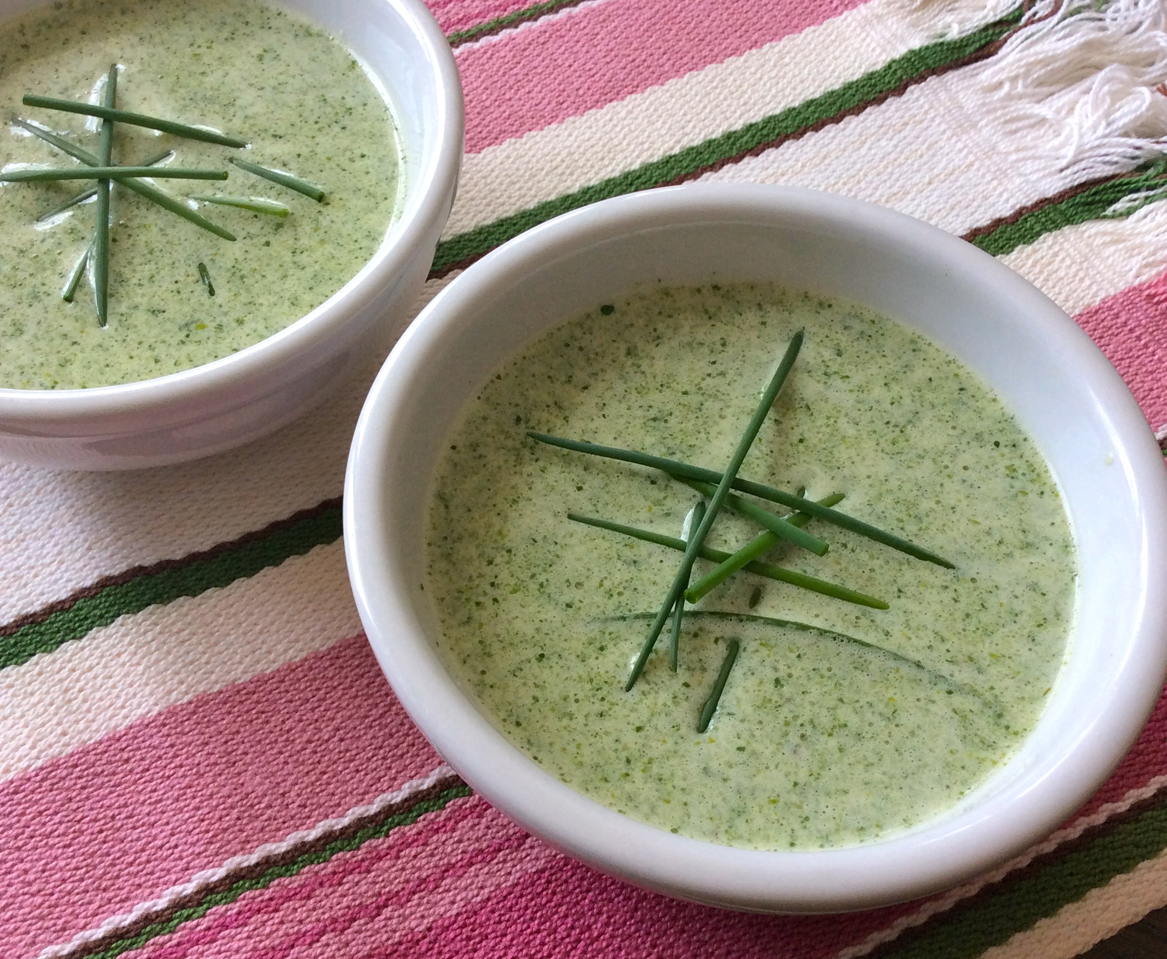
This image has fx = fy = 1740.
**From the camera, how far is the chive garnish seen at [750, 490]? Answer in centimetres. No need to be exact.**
29 cm

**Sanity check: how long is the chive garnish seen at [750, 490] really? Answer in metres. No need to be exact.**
0.07 m

